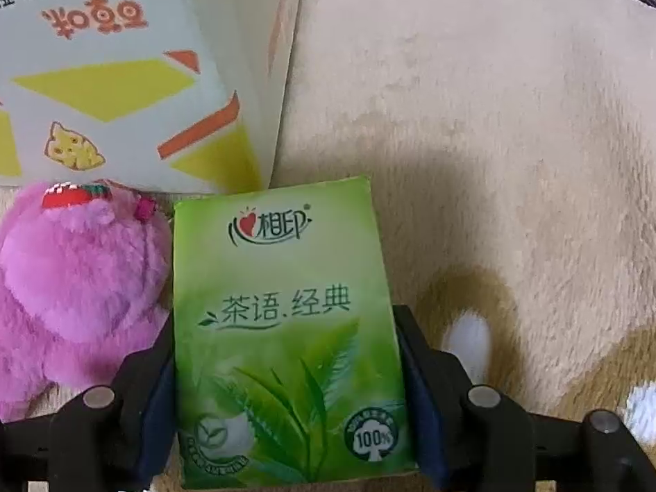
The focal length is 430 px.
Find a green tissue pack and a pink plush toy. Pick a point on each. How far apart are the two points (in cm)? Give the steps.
Green tissue pack: at (291, 385), depth ≈ 8.6 cm
Pink plush toy: at (59, 297), depth ≈ 10.5 cm
Difference across the image ≈ 6.6 cm
Depth difference = 10.5 - 8.6 = 1.9 cm
Straight-line distance = √(difference across the image² + depth difference²) = √(6.6² + 1.9²) = 6.9 cm
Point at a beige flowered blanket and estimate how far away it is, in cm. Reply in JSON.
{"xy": [607, 206], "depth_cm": 13.6}
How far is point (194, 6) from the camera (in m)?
0.078
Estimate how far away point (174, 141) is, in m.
0.121
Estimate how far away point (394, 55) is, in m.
0.177
